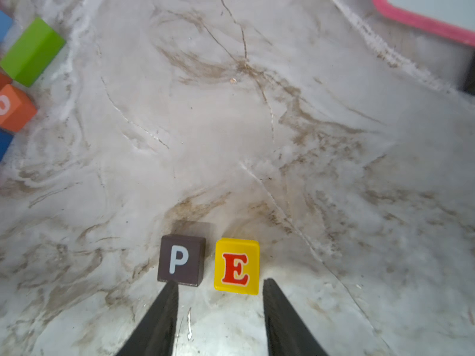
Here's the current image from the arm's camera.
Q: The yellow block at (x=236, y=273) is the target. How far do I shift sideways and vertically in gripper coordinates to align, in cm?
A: It's 0.9 cm right and 2.1 cm down.
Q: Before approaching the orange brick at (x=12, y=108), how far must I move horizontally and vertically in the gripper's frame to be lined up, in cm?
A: Shift 19.5 cm left and 5.9 cm up.
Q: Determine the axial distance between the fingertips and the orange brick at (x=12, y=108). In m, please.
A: Around 0.128 m to go.
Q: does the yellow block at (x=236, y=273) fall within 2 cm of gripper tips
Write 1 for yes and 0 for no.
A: 0
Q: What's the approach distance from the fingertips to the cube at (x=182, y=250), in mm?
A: 41 mm or so.
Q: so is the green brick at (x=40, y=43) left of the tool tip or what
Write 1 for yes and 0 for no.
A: 1
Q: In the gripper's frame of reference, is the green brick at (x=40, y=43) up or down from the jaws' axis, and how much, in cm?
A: The gripper should go 10.9 cm up.
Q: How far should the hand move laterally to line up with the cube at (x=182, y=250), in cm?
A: 2.8 cm left, roughly.
